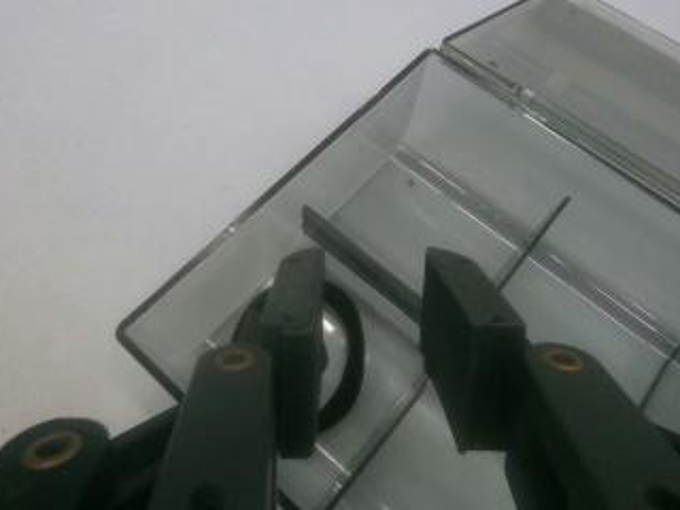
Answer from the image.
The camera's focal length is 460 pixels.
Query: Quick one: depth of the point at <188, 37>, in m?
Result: 0.200 metres
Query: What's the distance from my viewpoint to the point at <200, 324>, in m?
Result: 0.135 metres
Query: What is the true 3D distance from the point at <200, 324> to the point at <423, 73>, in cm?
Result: 10.5 centimetres
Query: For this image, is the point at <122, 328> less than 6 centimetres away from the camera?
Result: No
